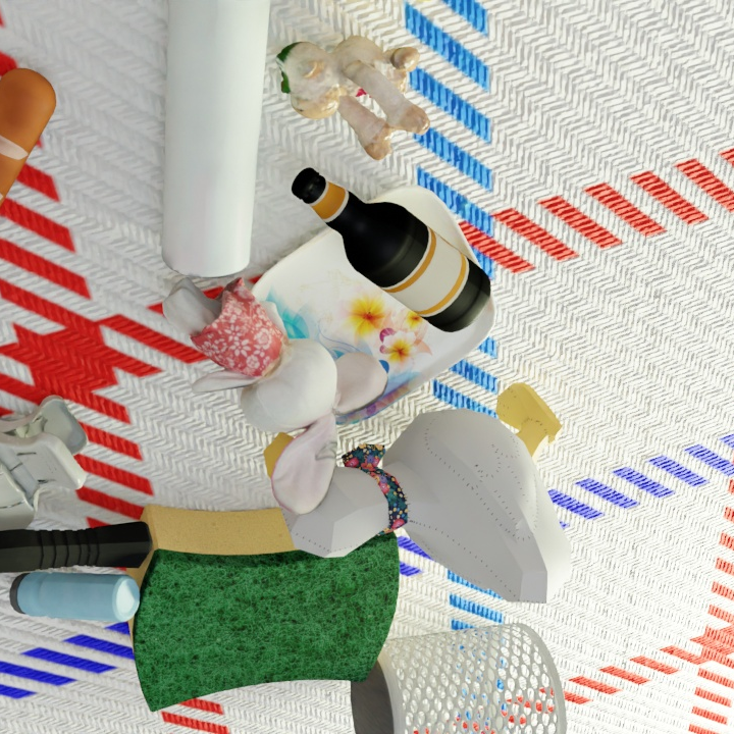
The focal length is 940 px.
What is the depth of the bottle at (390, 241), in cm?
70.5
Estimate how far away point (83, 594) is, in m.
0.802
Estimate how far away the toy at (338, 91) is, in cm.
64.3
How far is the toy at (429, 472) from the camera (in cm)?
79.5
